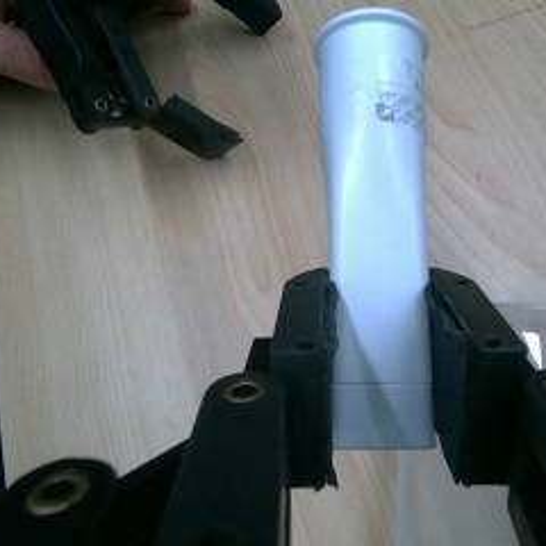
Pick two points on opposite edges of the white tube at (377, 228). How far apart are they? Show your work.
Actual size ≈ 1.9 cm
Endpoints: (331, 229), (425, 228)
Apparent size = √((425 − 331)² + (229 − 228)²) = 94 px
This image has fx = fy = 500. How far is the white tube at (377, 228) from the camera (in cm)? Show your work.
Depth = focal length × actual size ÷ apparent size = 500 × 1.9 ÷ 94 = 10.1 cm
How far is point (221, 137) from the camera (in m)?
0.24
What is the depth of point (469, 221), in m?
0.24
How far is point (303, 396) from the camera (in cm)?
7.5
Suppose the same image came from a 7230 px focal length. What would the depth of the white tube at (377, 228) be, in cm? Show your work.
Depth = focal length × actual size ÷ apparent size = 7230 × 1.9 ÷ 94 = 146.1 cm
